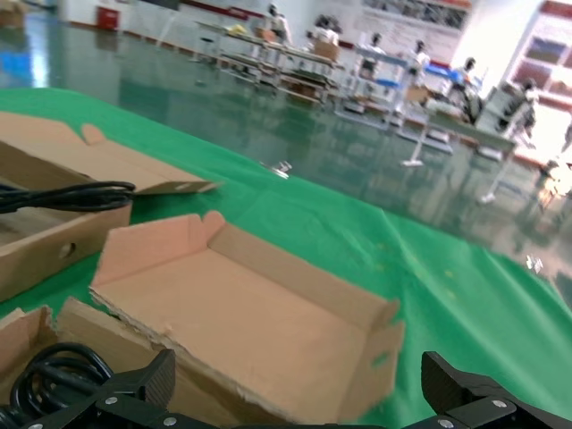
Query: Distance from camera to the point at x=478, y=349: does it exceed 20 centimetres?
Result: yes
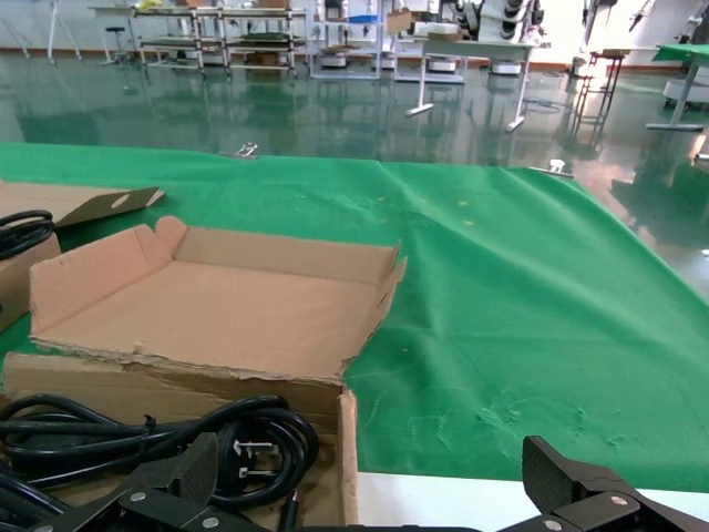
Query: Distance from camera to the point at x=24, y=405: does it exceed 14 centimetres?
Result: yes
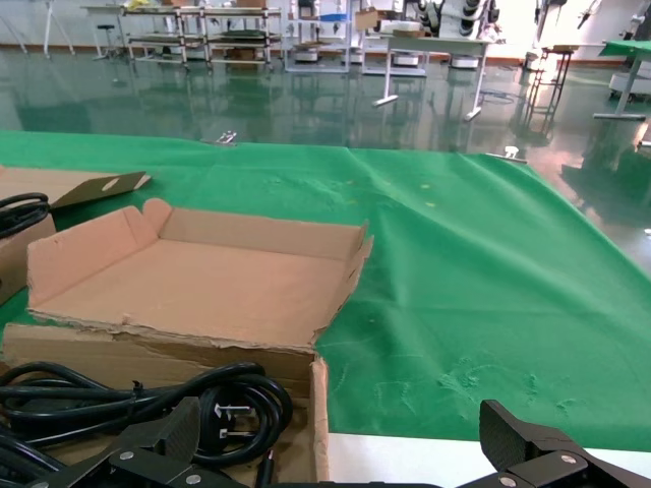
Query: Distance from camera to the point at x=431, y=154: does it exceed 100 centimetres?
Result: no
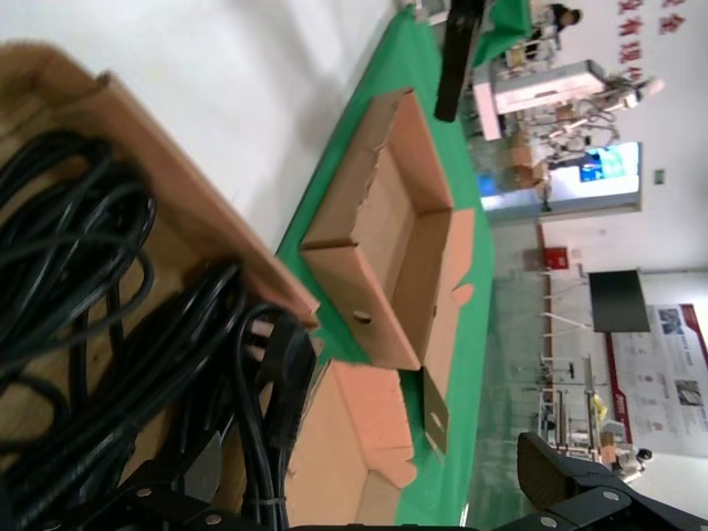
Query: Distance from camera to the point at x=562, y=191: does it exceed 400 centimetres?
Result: yes
